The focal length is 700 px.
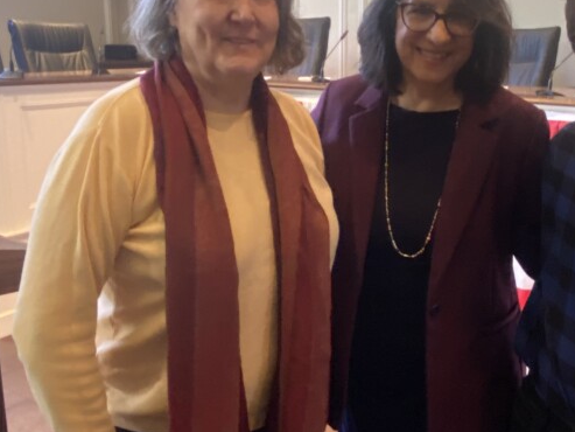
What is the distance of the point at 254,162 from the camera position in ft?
3.19

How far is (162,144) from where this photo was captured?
878mm

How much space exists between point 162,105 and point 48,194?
0.18 m

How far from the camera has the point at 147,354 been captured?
936mm

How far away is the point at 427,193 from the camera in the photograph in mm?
1033

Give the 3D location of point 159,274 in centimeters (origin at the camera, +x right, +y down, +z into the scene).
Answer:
(-16, 7, 89)

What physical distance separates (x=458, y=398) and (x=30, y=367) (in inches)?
23.0

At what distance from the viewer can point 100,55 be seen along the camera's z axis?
650cm

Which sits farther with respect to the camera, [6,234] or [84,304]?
[6,234]

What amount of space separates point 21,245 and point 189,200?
0.27 m

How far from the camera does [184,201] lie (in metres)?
0.87

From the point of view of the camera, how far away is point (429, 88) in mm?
1058

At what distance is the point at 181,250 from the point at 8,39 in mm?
5916

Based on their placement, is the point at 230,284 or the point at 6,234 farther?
the point at 6,234

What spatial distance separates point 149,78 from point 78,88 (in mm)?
2923

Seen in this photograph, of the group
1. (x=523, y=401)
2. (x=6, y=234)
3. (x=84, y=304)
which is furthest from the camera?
(x=6, y=234)

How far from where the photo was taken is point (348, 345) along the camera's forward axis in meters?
1.07

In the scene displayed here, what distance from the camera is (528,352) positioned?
100cm

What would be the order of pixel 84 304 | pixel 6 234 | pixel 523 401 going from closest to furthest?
pixel 84 304 < pixel 523 401 < pixel 6 234

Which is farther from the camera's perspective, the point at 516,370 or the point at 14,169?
the point at 14,169

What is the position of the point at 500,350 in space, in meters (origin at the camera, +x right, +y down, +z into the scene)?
(0.33, 0.21, 1.05)

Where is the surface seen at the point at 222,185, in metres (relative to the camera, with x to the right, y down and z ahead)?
(-0.08, -0.04, 0.93)

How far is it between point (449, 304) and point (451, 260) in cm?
6
